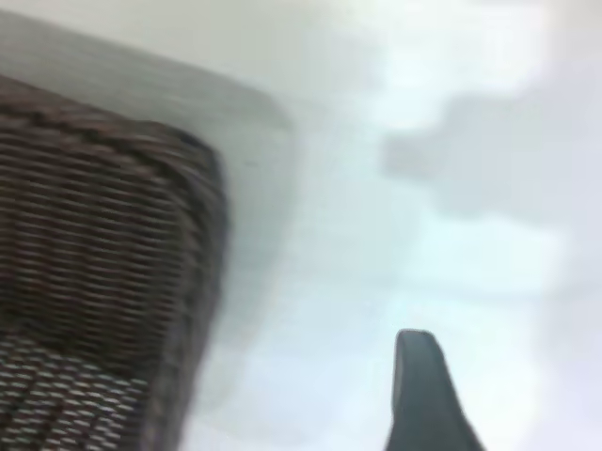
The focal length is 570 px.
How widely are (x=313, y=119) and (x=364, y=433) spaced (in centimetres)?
18.8

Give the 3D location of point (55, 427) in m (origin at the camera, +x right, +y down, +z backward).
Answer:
(-0.126, 0.104, -0.302)

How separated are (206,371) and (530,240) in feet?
0.659

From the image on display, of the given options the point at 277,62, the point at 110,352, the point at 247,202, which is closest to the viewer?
the point at 277,62

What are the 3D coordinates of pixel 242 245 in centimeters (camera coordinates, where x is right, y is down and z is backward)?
(-3.0, 0.9, -32.0)

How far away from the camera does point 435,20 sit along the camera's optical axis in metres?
0.260

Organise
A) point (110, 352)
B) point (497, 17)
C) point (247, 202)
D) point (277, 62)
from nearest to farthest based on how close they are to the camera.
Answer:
point (497, 17) → point (277, 62) → point (247, 202) → point (110, 352)

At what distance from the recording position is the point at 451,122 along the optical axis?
0.274 m

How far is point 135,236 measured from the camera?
12.10 inches

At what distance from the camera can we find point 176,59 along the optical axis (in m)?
0.293

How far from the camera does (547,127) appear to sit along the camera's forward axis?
0.871 ft

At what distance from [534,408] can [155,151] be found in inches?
9.58

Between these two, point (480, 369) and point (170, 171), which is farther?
point (480, 369)

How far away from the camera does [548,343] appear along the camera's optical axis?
0.990 ft

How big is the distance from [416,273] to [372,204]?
4.4 cm

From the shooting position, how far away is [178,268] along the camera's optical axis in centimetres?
30.6

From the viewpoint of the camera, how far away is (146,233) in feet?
1.000

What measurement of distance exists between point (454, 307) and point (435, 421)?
0.225 metres

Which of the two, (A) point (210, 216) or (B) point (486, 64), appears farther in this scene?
(A) point (210, 216)

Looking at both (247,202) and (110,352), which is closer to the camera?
(247,202)

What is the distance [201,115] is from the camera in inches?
11.82

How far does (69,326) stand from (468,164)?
24.6cm

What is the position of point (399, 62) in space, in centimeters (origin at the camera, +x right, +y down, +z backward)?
(4.8, -7.9, -27.0)
